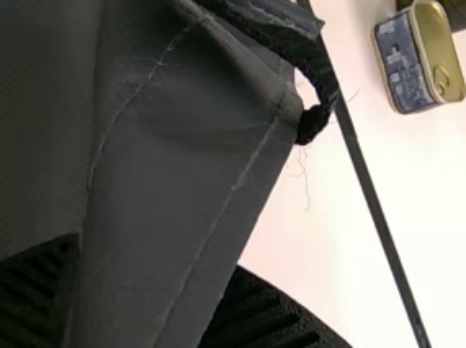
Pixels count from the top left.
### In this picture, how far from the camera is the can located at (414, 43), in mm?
597mm.

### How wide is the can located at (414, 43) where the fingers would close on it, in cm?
7.2cm.

